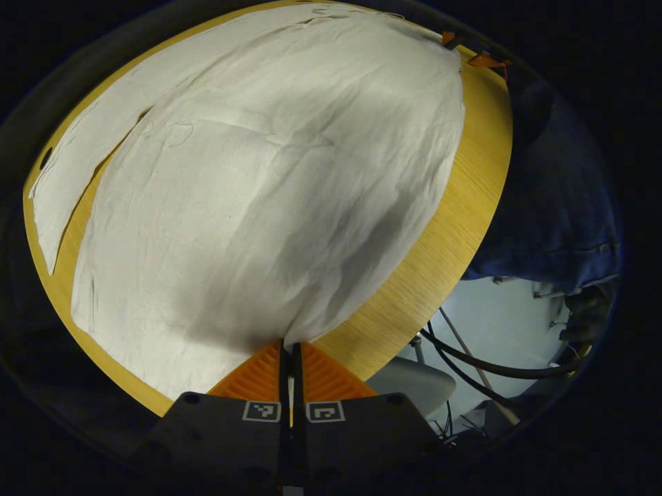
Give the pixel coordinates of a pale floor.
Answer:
(493,317)

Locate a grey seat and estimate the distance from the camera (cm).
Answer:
(410, 386), 39.1 cm

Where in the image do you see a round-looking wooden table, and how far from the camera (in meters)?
[445, 248], 0.144 meters

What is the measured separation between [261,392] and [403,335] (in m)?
0.107

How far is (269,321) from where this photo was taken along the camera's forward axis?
0.134m

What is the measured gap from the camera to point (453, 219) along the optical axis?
144 millimetres

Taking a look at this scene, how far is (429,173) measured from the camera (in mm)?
139

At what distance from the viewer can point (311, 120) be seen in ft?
0.432

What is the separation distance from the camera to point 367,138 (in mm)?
135

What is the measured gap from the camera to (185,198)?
124 mm

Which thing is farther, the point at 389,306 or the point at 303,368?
the point at 389,306

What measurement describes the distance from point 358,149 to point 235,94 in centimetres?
11.3

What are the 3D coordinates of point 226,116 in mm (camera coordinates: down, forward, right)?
(-115, 124, -73)

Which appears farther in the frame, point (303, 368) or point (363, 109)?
point (363, 109)

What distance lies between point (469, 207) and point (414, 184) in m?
0.055

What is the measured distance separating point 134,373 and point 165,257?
16.5 cm

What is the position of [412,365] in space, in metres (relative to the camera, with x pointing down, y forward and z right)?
(0.313, 0.436, 0.210)

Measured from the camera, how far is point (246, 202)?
12.9 cm

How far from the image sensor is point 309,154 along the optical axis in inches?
5.16
